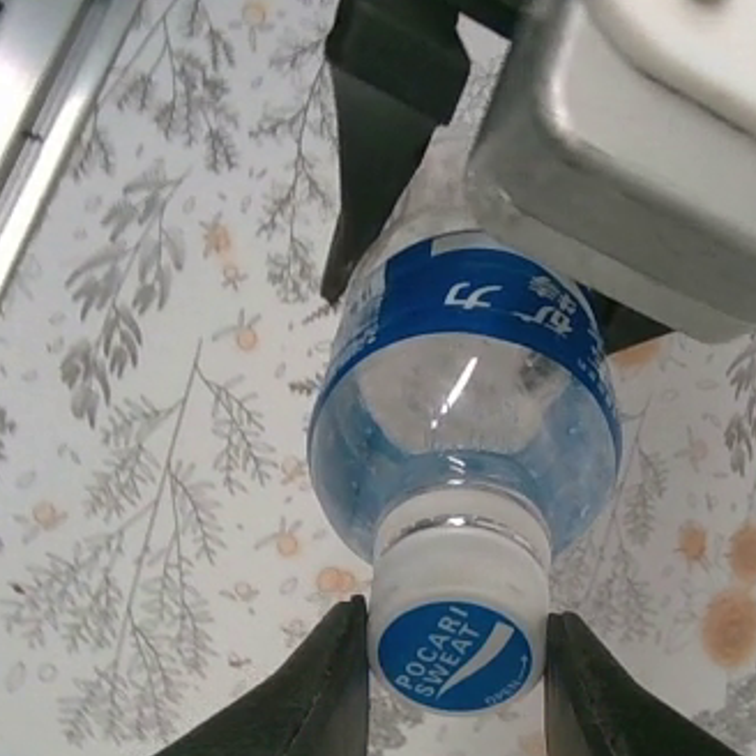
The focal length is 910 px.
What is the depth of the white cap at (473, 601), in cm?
14.6
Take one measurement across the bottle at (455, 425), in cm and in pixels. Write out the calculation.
Real span ≈ 6.2 cm
Edges: (322, 388), (615, 470)
Span in the image = √((615 - 322)² + (470 - 388)²) = 304 px
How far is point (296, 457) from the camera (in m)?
0.392
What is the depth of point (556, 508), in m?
0.178
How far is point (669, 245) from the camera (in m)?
0.098
